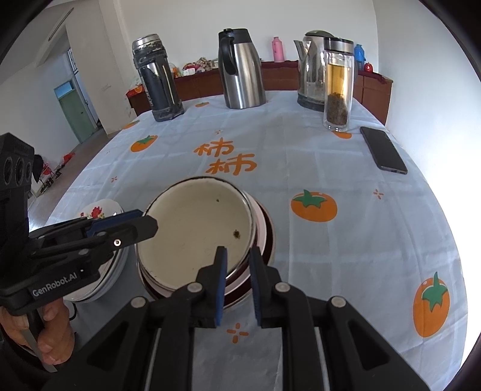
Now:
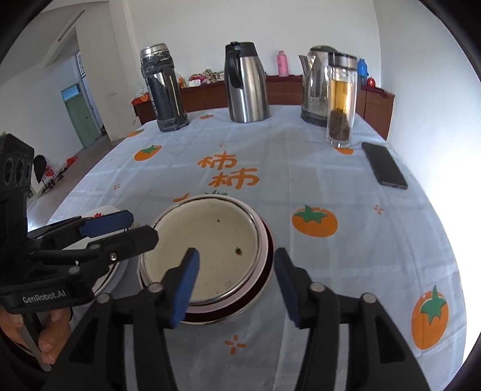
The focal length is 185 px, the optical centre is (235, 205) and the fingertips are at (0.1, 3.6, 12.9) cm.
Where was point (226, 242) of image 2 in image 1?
[223, 224]
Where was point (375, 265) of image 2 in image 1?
[374, 251]
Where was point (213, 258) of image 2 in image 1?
[212, 242]
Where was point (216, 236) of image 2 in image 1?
[213, 219]
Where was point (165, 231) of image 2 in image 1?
[159, 214]
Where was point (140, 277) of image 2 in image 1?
[140, 269]
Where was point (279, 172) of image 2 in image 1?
[276, 158]
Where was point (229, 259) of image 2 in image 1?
[228, 243]
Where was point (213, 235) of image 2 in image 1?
[209, 217]
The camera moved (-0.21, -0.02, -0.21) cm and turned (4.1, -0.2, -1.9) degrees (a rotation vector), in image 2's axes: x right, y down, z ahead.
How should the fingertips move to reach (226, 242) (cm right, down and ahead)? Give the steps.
Same point in image 1: (223, 224)
Lens distortion: small
With the camera's turn undone = (223, 224) rotated by (-4.1, 0.2, 1.9) degrees = (223, 237)
Disparity in y = 237 - 242 = -5 px, too small to triangulate
Depth by eye ≈ 18.2 cm
Right of the camera = (x - centre x) · depth / focal length = (226 - 235) · 18.2 / 185 = -0.9 cm
Down from the camera = (y - centre y) · depth / focal length = (242 - 205) · 18.2 / 185 = 3.6 cm
From the fingertips = (right, down, depth) - fingertips = (-0.9, 3.6, 18.2) - (0.1, 3.6, 12.9) = (-1.0, 0.0, 5.3) cm
Would closing now pinch that exact spot? no
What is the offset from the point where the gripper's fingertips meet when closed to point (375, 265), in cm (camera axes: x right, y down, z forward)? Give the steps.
Same point in image 1: (374, 251)
Lens distortion: too large to triangulate
Depth by eye ≈ 16.6 cm
Right of the camera ≈ 16.8 cm
Down from the camera ≈ 7.2 cm
From the fingertips = (right, down, depth) - fingertips = (16.8, 7.2, 16.6) - (0.1, 3.6, 12.9) = (16.7, 3.6, 3.7) cm
Would closing now pinch that exact spot? no
